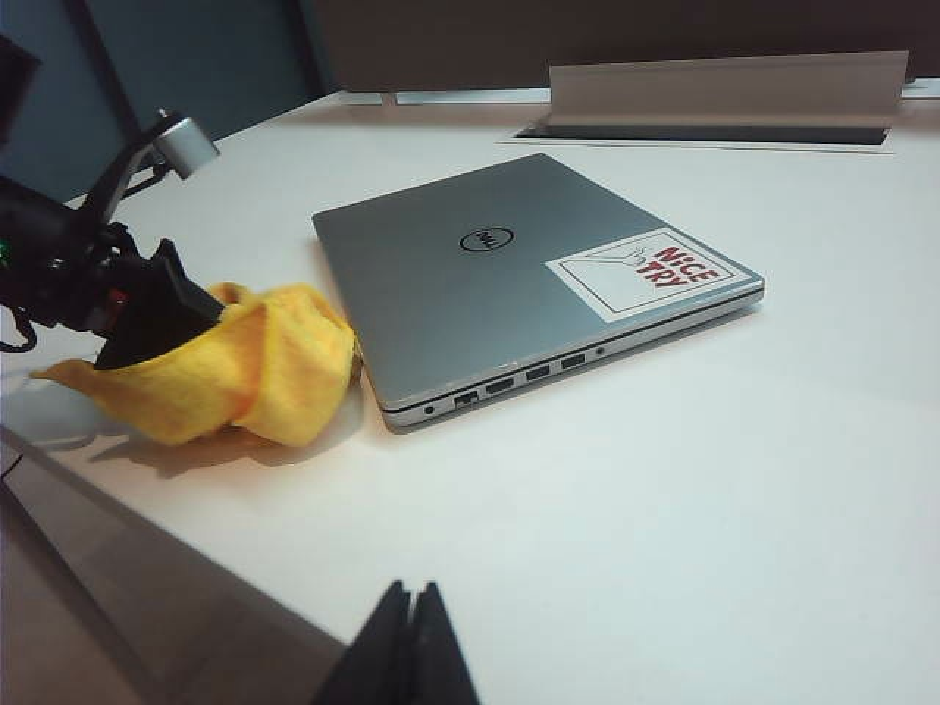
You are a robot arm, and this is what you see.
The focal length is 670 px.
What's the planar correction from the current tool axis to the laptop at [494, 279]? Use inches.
0.5 inches right, 4.1 inches down
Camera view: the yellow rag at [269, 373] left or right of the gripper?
left
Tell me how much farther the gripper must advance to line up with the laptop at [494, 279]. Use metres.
0.331 metres
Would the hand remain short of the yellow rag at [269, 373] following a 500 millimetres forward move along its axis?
no
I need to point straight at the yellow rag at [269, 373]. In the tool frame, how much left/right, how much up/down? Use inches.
3.8 inches left, 3.9 inches down
